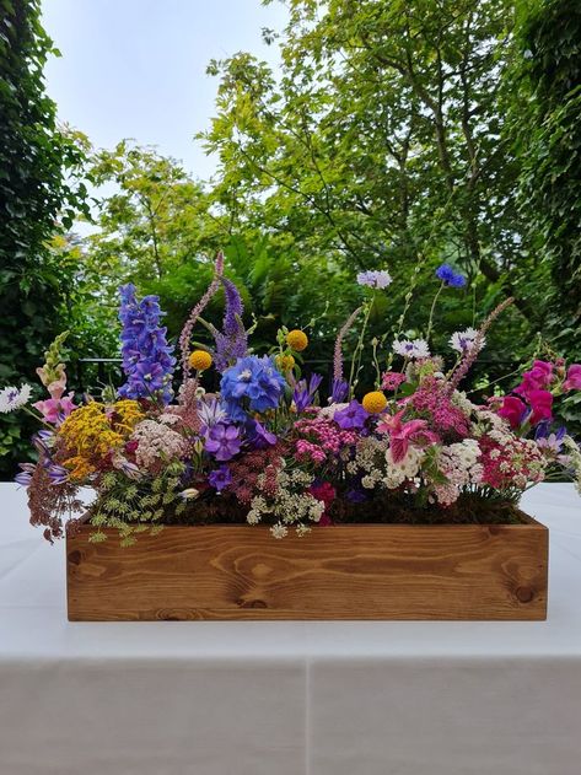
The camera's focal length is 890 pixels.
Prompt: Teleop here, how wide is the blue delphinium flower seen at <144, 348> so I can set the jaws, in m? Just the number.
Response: 0.055

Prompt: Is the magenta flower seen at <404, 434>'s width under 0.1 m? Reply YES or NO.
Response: YES

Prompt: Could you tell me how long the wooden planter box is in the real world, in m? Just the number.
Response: 0.489

